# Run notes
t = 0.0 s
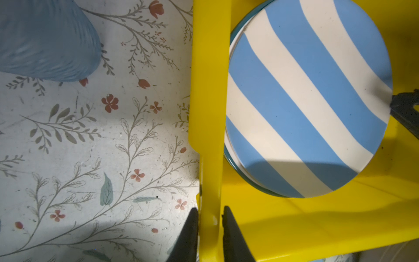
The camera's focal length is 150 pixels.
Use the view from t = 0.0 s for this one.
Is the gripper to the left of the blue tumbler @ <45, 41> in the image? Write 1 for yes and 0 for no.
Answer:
0
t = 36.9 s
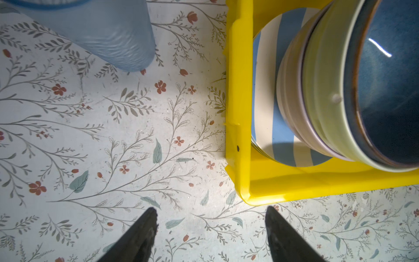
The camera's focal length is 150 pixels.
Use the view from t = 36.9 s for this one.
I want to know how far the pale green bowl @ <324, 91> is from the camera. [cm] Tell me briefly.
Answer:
It's about 10.8 centimeters away.
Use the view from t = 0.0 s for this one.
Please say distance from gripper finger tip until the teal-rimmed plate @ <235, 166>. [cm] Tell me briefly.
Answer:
Distance is 6.1 centimeters.
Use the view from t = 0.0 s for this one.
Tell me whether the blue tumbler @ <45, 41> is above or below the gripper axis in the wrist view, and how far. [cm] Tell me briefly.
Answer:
Just 9.3 centimeters up.
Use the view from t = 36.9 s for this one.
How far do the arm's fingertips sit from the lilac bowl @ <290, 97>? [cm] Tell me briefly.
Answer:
Close to 12.4 centimeters.
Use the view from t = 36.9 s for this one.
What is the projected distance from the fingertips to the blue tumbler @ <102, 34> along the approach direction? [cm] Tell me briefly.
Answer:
Roughly 5.8 centimeters ahead of the tips.
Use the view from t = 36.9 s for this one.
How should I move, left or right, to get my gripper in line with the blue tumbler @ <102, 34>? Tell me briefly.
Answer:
Confirmed: left.
